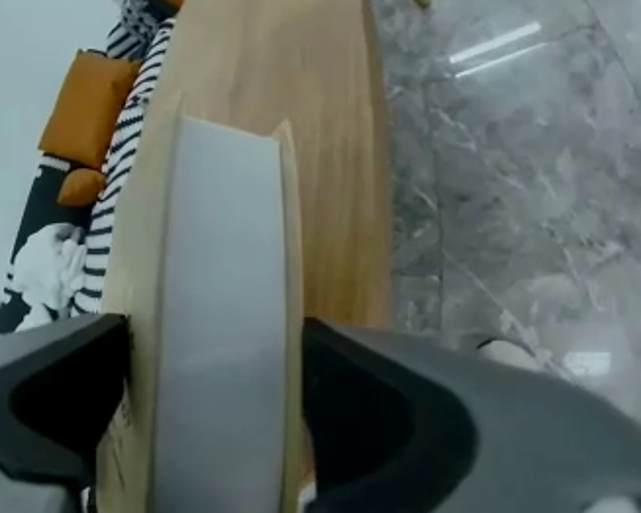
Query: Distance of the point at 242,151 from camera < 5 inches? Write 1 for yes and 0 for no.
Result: 1
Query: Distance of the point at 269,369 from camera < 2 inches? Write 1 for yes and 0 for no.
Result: 0
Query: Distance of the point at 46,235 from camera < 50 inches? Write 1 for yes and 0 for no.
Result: 1
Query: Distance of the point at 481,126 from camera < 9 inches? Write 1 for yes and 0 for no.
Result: 0
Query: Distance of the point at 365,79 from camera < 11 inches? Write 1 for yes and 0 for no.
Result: 1
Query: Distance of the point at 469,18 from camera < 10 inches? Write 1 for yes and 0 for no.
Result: 0
